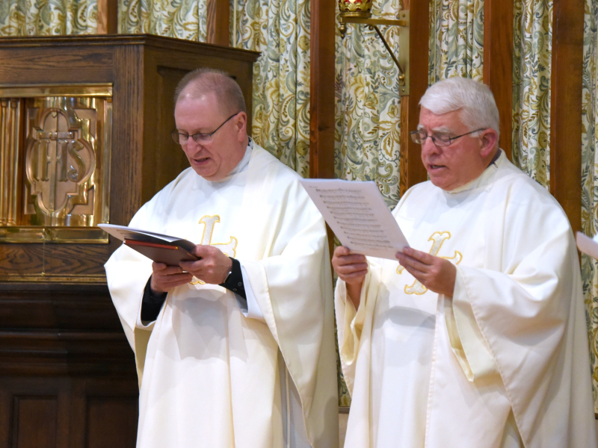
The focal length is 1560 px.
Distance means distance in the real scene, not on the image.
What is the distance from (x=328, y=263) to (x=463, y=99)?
1.25m

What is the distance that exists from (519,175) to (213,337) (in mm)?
1417

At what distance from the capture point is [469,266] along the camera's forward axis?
5.05 metres

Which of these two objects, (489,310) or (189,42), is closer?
(489,310)

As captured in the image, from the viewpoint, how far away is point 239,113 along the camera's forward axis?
6.54m

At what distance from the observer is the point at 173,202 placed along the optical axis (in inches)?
268

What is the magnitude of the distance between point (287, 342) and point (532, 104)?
2.24 metres

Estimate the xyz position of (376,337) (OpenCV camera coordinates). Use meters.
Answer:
(0.28, 0.41, 5.65)

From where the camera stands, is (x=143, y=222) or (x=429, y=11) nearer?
(x=143, y=222)

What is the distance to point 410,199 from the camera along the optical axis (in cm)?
613

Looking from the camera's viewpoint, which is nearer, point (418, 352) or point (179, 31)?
point (418, 352)

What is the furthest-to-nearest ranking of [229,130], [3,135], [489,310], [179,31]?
[179,31], [3,135], [229,130], [489,310]

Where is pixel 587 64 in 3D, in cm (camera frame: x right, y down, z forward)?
(137, -76, 738)

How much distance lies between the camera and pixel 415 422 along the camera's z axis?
17.2ft

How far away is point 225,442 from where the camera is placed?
5.92m

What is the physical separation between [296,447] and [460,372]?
125 cm

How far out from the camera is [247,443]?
5.84 m

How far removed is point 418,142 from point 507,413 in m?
1.07

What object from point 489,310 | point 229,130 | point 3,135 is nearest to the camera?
point 489,310

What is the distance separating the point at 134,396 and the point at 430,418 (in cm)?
244

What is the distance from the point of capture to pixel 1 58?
25.1 feet

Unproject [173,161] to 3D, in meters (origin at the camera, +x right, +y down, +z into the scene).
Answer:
(-0.61, -0.31, 7.62)

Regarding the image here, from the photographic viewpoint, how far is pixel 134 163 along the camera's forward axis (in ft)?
24.1
